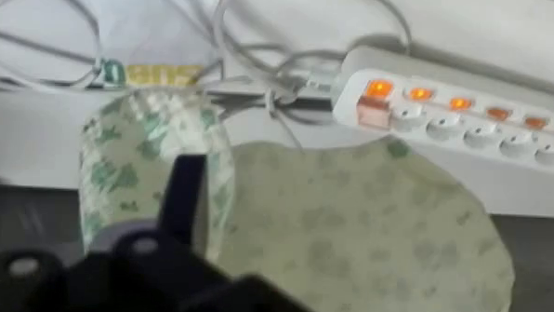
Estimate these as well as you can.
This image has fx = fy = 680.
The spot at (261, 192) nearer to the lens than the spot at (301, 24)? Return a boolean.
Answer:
True
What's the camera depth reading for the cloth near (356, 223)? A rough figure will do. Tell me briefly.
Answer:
About 39 cm.
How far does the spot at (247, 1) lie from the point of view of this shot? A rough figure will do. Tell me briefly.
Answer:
Roughly 63 cm.
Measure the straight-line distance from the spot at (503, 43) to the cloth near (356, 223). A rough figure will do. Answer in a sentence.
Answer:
That's roughly 36 cm.
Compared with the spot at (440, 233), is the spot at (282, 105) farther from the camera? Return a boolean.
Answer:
True
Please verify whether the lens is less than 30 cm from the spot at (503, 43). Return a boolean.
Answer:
False
